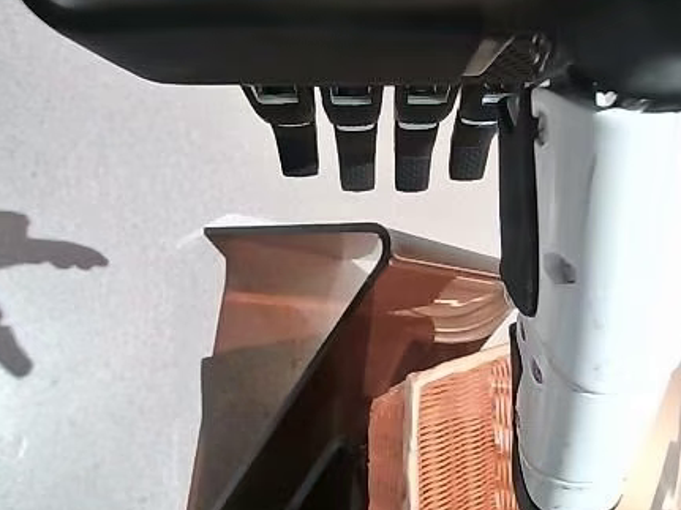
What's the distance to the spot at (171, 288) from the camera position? 59.9 cm from the camera.
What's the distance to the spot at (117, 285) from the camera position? 56.2 cm from the camera.
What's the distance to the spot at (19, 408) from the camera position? 50.1 cm from the camera.
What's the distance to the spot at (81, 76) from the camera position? 55.0 cm from the camera.
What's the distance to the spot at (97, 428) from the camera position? 54.2 cm from the camera.
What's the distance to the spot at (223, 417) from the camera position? 63.0 cm from the camera.
